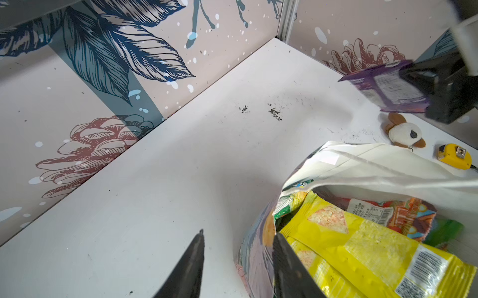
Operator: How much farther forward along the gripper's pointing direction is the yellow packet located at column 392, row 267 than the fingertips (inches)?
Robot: 1.0
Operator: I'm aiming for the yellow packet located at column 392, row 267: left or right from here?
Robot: right
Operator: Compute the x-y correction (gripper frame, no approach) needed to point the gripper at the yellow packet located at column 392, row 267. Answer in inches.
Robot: 5.6 right, 2.9 down
